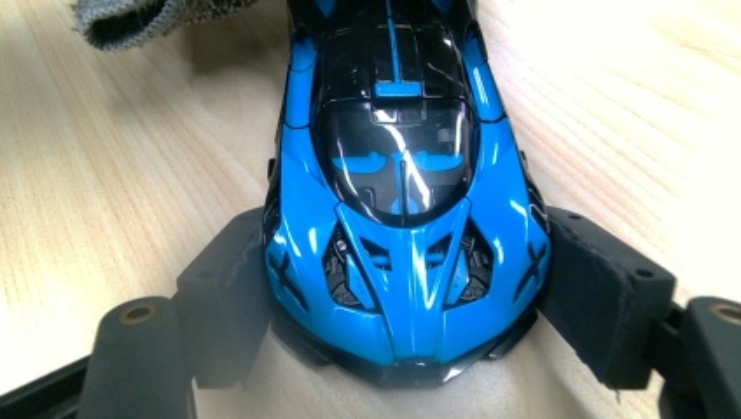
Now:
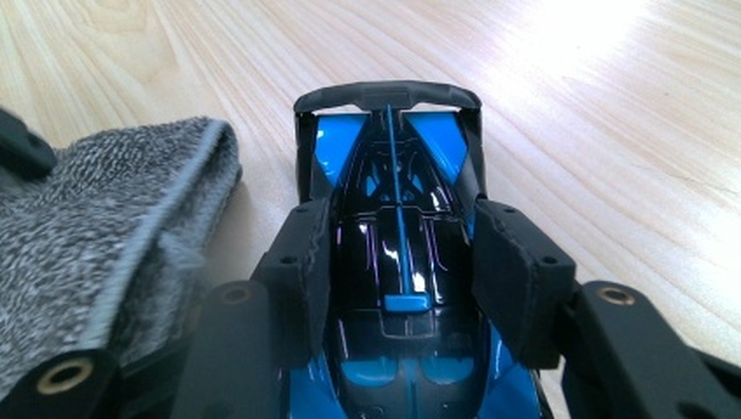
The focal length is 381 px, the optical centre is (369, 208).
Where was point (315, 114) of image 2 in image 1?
out of view
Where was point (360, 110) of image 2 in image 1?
out of view
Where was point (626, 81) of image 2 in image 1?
out of view
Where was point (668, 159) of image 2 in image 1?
[679, 32]
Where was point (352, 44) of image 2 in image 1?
out of view
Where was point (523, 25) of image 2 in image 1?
out of view
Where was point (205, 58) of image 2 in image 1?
out of view
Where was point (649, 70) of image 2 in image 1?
out of view
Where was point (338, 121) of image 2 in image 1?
out of view
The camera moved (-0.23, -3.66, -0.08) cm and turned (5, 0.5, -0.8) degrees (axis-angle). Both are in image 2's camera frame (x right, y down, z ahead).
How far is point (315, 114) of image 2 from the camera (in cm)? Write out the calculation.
In image 1: out of view, so can't triangulate
Depth ~ 13.8 cm
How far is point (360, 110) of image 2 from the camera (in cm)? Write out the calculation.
In image 1: out of view, so can't triangulate
Depth ~ 13.8 cm
